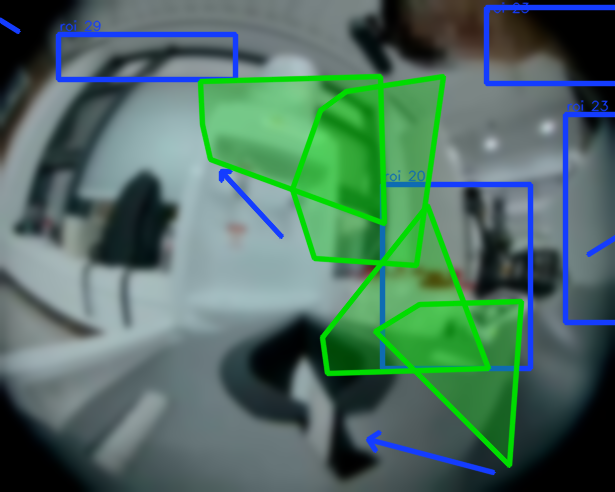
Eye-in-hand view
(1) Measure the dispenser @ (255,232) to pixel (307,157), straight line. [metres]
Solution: About 0.191 meters.
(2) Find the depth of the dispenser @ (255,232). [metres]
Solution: About 0.265 meters.
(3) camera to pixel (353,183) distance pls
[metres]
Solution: About 1.340 meters.
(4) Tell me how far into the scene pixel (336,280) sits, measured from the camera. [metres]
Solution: About 1.014 meters.
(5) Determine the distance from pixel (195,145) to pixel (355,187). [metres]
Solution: About 1.395 meters.
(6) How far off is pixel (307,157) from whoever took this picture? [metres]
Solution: About 0.280 meters.
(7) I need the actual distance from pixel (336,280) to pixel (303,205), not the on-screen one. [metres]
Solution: About 0.856 meters.
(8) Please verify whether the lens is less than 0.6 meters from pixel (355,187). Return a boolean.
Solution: False
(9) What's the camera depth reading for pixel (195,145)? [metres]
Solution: About 0.722 meters.
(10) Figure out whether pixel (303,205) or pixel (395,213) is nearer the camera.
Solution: Pixel (303,205).
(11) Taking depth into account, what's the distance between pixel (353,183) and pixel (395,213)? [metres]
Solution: About 0.504 meters.
